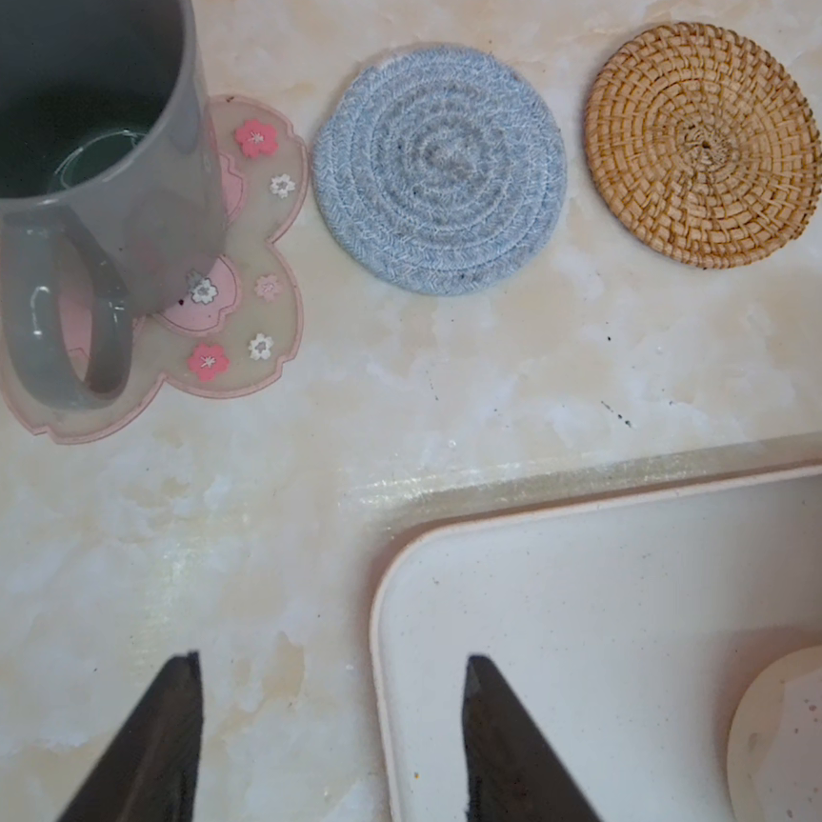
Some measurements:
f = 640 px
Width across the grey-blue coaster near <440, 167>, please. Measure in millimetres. About 105 mm across.
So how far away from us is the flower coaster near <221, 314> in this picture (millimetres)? Looks like 257 mm.
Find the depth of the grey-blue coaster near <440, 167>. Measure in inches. The camera is 10.7 in from the grey-blue coaster near <440, 167>.
